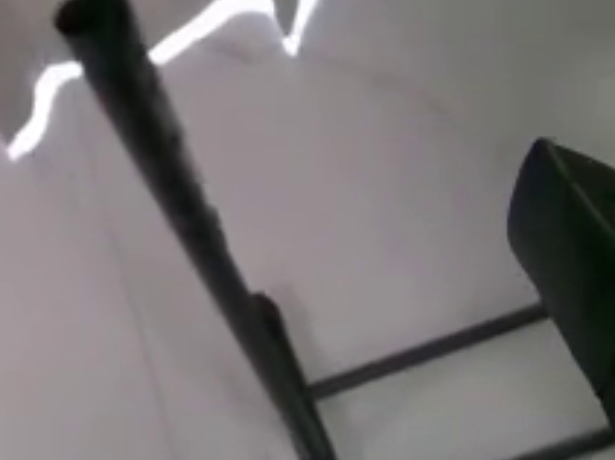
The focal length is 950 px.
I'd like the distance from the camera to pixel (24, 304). Approx. 1197 millimetres
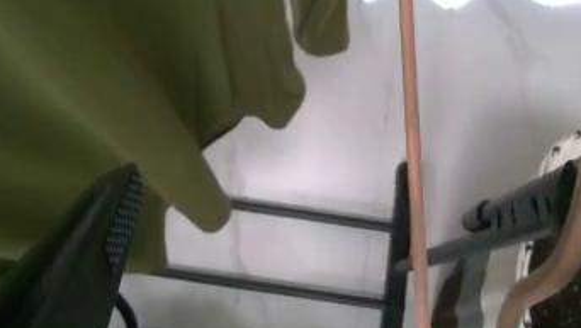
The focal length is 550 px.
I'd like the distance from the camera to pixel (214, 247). Approx. 1045 millimetres
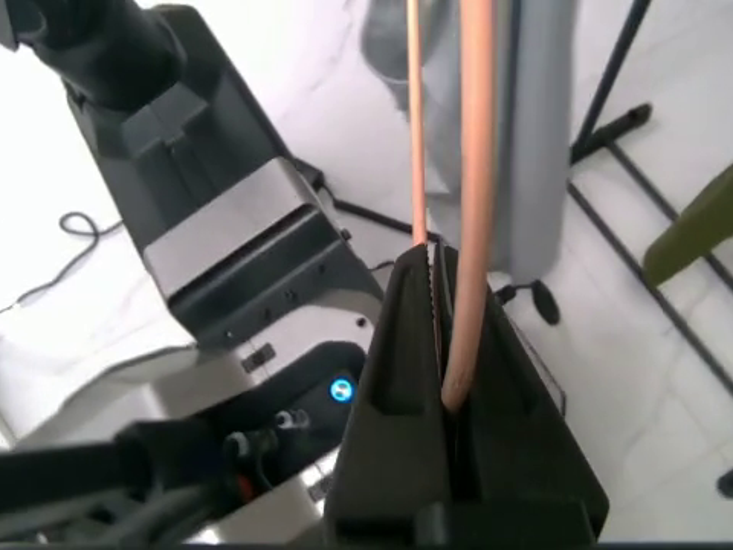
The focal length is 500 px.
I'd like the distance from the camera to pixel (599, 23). Approx. 1236 millimetres
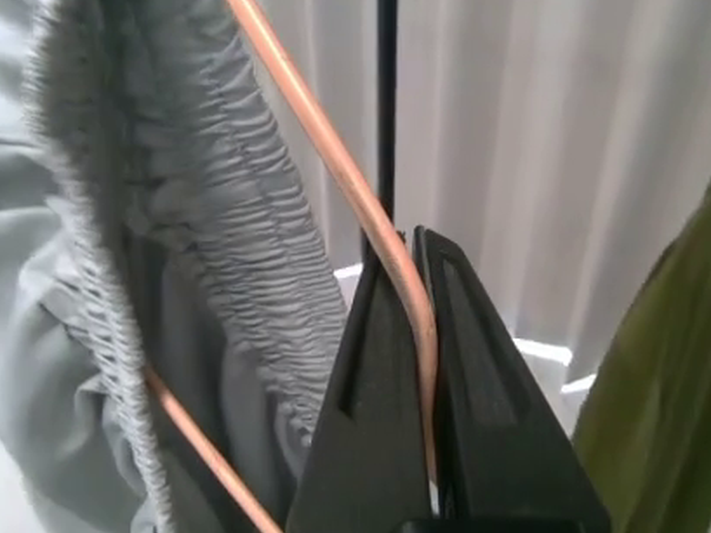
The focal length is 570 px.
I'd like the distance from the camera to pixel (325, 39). Approx. 1425 millimetres
